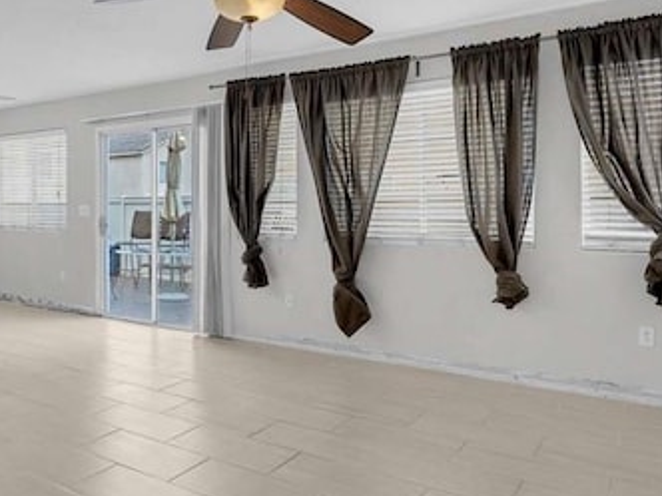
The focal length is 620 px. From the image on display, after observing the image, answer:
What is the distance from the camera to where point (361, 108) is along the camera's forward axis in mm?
5112

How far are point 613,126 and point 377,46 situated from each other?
73.1 inches

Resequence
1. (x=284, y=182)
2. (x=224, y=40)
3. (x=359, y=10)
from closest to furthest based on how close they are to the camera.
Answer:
(x=224, y=40) → (x=359, y=10) → (x=284, y=182)

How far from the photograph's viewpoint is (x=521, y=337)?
4.74 meters

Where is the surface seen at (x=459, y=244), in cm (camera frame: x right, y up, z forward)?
(93, 4, 492)

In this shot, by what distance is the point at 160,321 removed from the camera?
6.52m

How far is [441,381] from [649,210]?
1.75 m

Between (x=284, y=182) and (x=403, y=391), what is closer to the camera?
(x=403, y=391)

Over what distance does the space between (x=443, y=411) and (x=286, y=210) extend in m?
2.32

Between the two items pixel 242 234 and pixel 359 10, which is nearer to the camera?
pixel 359 10

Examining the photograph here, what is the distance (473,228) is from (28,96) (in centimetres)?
536

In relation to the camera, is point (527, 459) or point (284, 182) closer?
point (527, 459)

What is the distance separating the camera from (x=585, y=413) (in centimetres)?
418

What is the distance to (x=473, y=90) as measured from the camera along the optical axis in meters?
4.66

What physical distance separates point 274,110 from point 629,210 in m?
2.86

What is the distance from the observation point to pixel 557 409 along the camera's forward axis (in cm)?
423

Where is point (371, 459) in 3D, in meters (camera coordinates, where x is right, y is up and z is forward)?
(0.18, -1.05, 3.25)

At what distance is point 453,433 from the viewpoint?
12.1 ft

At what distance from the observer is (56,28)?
4.33 meters

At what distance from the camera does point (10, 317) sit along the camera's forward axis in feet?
21.5

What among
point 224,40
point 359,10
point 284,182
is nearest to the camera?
point 224,40

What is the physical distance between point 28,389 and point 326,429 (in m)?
2.06

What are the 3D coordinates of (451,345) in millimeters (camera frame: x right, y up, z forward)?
(875, -731, 4977)
